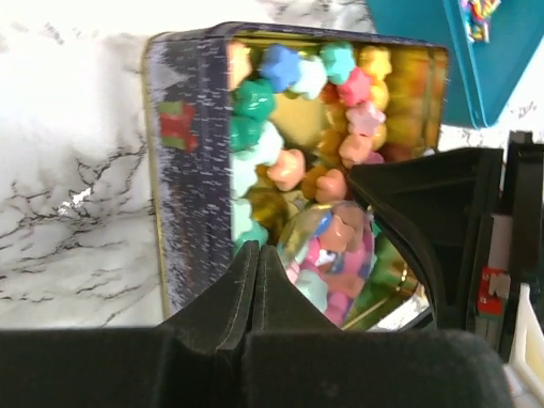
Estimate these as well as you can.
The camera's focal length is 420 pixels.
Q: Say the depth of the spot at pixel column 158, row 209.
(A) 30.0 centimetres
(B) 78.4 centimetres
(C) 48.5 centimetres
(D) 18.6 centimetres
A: (D) 18.6 centimetres
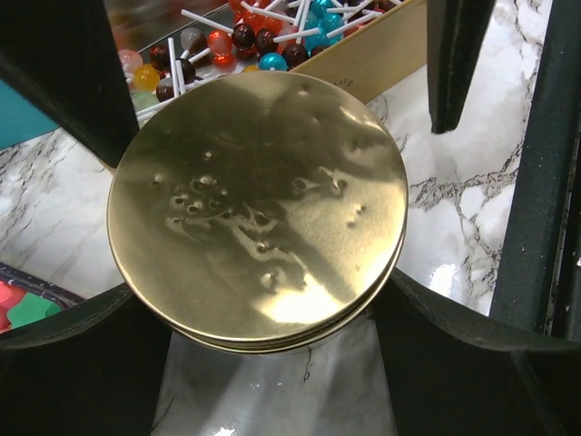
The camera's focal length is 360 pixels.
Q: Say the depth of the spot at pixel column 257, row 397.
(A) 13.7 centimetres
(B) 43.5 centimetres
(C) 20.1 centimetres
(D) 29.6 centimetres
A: (A) 13.7 centimetres
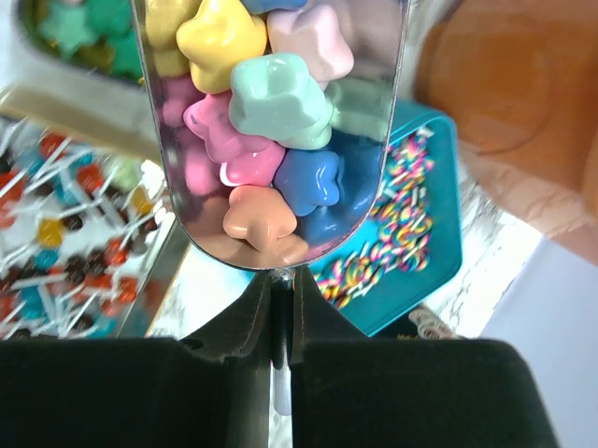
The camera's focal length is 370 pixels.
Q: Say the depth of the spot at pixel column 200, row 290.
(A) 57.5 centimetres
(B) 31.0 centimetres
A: (B) 31.0 centimetres
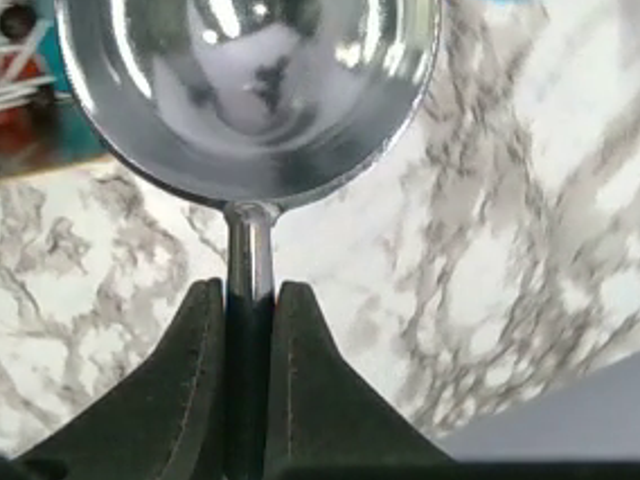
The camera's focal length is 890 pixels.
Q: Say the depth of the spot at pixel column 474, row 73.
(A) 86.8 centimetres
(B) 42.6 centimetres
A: (B) 42.6 centimetres
